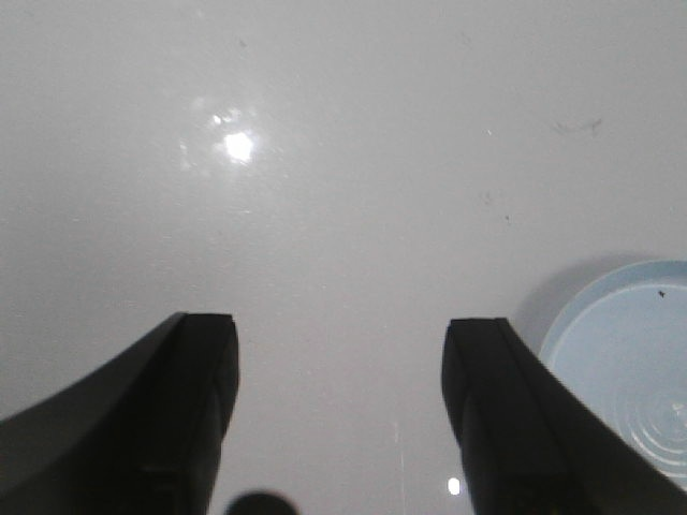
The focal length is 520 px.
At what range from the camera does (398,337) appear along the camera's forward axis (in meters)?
0.345

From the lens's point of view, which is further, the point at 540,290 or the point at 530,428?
the point at 540,290

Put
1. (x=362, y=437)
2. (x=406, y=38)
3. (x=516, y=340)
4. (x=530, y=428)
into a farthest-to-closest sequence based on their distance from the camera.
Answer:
(x=406, y=38), (x=362, y=437), (x=516, y=340), (x=530, y=428)

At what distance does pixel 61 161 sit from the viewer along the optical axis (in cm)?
38.5

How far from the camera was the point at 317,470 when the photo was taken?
1.087 feet

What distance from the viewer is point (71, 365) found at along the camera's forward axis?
354 millimetres

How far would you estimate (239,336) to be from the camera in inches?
13.82

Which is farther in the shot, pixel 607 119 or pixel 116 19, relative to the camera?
pixel 116 19

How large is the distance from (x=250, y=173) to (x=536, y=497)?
0.327 metres

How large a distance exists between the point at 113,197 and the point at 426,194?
0.222 metres

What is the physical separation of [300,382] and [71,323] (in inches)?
6.35

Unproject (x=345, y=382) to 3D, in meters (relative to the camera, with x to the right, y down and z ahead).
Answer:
(0.000, 0.096, 0.341)

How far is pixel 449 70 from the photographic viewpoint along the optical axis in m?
0.382

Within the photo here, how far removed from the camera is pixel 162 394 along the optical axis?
3.49 inches

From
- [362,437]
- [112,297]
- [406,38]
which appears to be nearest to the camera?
[362,437]

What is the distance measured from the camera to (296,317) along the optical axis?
352 mm

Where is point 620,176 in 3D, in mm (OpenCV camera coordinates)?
(187, -39, 359)

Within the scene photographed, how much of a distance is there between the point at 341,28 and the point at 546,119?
6.40 inches

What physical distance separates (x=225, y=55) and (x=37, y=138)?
15.1 cm

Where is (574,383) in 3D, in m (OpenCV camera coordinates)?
(0.144, 0.094, 0.331)

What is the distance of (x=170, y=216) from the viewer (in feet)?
1.220

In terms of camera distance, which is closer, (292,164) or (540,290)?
(540,290)
